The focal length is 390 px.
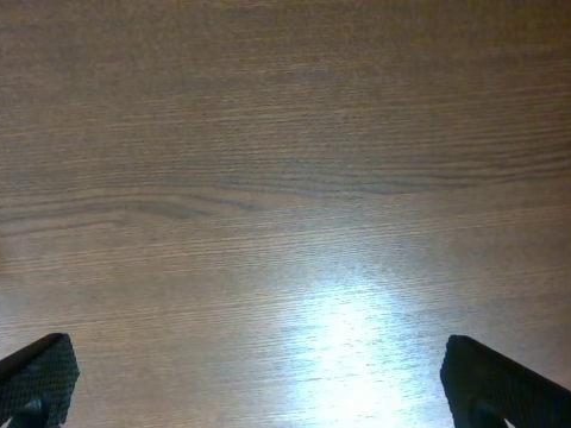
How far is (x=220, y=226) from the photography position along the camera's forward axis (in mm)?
281

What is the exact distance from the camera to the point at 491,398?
0.08m

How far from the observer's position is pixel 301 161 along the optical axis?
0.916 ft

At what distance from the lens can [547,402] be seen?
0.07 metres

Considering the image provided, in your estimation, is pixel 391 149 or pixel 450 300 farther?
pixel 450 300

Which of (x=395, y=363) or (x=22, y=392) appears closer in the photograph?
(x=22, y=392)

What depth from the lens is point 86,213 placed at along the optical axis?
261mm

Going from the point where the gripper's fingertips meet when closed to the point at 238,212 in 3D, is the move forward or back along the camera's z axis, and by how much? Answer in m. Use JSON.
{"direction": "forward", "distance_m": 0.186}

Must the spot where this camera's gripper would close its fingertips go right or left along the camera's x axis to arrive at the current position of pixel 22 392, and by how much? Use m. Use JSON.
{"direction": "left", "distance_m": 0.043}

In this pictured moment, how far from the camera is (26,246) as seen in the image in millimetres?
259

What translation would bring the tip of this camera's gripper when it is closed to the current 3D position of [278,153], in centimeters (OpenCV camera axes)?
(0.3, -7.7, 18.1)

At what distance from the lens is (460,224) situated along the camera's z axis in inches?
12.42

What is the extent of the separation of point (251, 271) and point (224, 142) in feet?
0.33

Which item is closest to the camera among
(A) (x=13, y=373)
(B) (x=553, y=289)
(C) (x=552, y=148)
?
(A) (x=13, y=373)

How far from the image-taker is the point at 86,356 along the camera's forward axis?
0.946 feet

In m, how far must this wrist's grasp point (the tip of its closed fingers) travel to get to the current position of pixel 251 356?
0.23

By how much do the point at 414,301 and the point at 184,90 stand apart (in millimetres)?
243

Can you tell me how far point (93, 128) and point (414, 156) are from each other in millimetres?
229

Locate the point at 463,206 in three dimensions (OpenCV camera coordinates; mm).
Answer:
(138, -6, 312)

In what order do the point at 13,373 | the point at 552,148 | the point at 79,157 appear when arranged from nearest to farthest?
the point at 13,373 → the point at 79,157 → the point at 552,148

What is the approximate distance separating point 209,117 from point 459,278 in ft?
0.78

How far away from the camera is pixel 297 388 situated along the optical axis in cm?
32.9

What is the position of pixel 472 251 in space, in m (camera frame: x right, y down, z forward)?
(0.151, 0.030, 0.324)

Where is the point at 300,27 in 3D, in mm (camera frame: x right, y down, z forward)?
(9, -124, 256)

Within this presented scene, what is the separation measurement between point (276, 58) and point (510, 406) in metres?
0.24

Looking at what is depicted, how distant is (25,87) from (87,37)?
0.05 meters

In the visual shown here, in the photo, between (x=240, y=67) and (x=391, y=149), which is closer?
(x=240, y=67)
